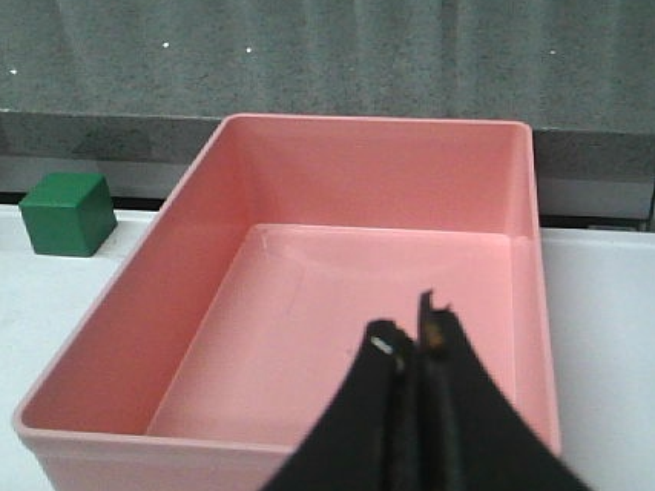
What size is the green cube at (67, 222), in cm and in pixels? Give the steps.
True size ≈ 6.6 cm
Opposite edges: (67, 174), (67, 255)
Size in the image = 255 - 174 = 81 px
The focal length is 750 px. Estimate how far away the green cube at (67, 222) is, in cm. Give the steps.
Depth = focal length * true size / size in the image = 750 * 6.6 / 81 = 61.1 cm
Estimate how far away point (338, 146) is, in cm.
59.3
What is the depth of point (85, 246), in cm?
60.6
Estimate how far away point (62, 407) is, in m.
0.368
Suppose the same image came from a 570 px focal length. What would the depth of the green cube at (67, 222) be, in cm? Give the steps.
Depth = focal length * true size / size in the image = 570 * 6.6 / 81 = 46.4 cm
